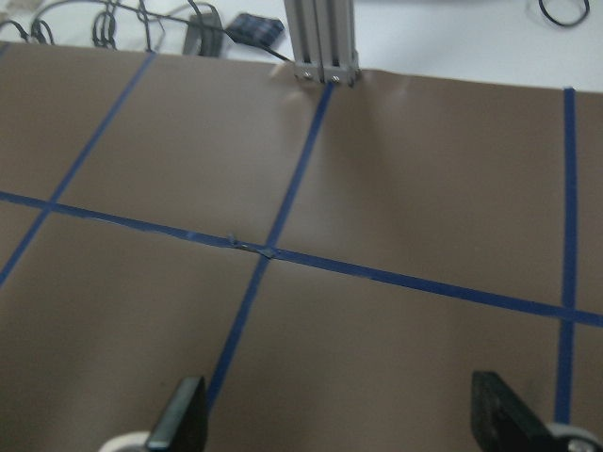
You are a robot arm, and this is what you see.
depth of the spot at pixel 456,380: 31.8 centimeters
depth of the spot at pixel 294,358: 34.3 centimeters
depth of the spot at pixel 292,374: 33.7 centimeters
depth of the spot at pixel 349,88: 48.2 centimeters
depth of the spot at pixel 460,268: 36.0 centimeters
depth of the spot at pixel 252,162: 44.9 centimeters
